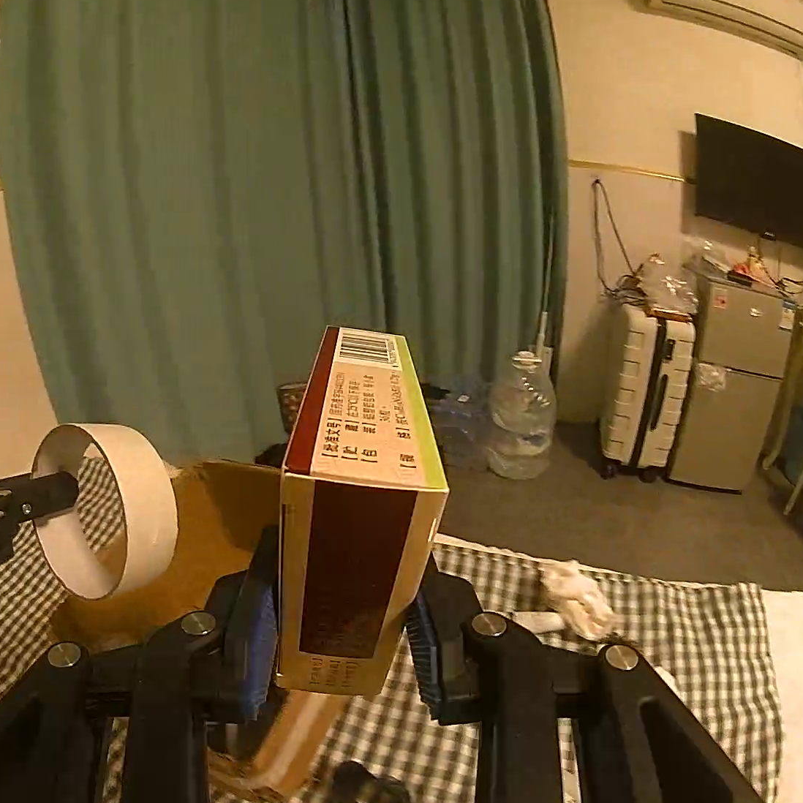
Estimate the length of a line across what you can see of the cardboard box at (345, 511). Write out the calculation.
Actual size ≈ 3.0 cm
Endpoints: (282, 505), (438, 521)
Size in pixels = √((438 − 282)² + (521 − 505)²) = 157 px
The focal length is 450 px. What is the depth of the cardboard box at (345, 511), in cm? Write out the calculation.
Depth = focal length × actual size / size in pixels = 450 × 3.0 / 157 = 8.6 cm
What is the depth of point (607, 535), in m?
1.203
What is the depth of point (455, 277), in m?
1.834
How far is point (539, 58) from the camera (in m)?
1.191
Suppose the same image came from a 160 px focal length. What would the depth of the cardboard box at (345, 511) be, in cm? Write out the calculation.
Depth = focal length × actual size / size in pixels = 160 × 3.0 / 157 = 3.1 cm
